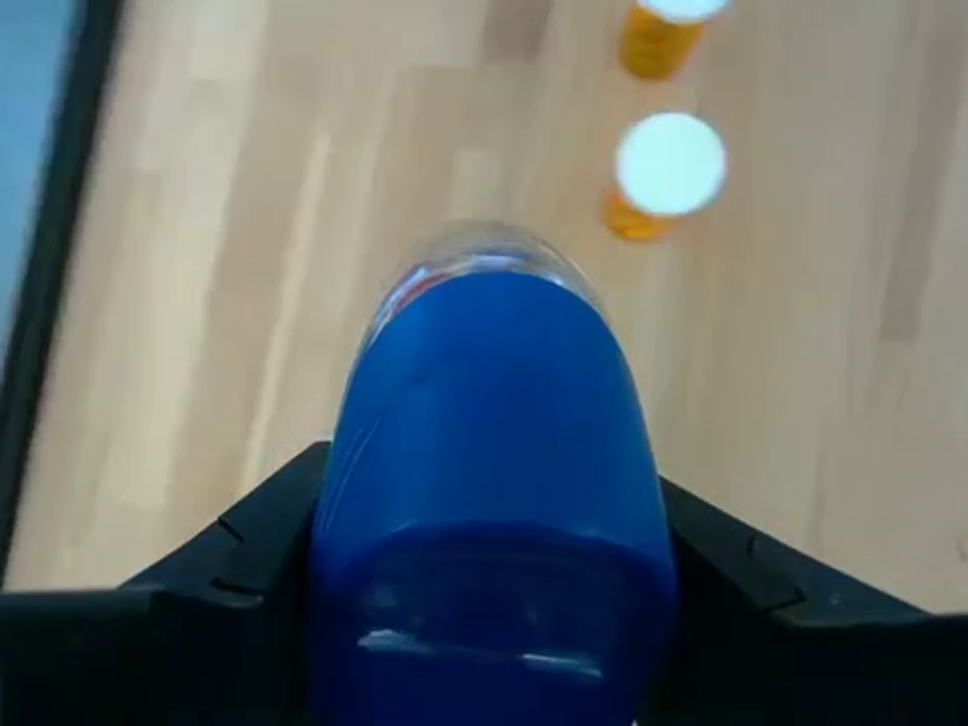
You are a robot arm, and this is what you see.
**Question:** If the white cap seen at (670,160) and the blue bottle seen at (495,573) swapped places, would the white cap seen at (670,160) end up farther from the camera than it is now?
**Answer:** No.

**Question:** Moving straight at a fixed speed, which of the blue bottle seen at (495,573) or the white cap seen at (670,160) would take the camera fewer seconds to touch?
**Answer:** The blue bottle.

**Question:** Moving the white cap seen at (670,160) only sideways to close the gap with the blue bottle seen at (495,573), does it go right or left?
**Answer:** Left.

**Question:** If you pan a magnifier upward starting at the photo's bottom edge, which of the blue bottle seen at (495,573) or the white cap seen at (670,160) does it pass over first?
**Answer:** The blue bottle.

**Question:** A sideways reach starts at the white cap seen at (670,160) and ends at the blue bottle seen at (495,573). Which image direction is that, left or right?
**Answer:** Left.

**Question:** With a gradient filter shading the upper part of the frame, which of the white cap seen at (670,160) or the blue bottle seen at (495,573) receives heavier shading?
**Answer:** The white cap.

